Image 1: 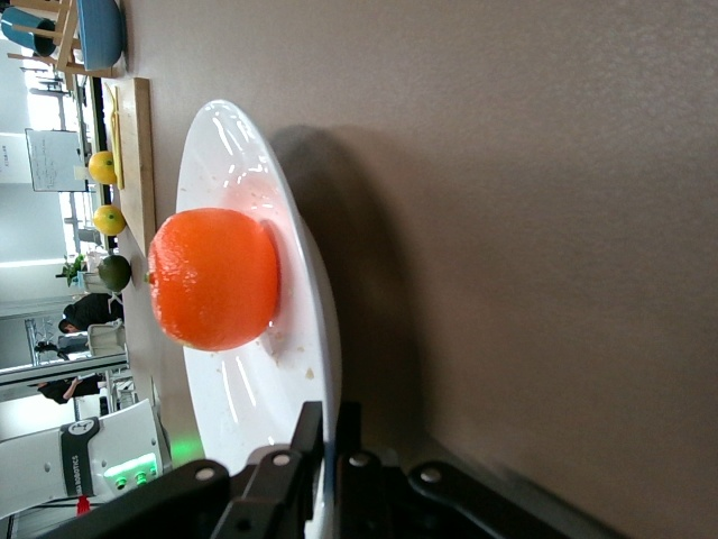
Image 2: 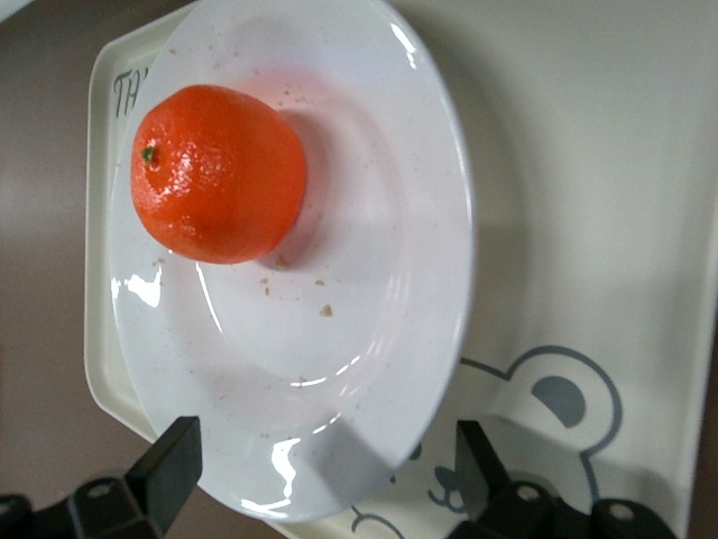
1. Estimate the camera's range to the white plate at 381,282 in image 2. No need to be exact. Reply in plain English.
Somewhere near 176 mm.
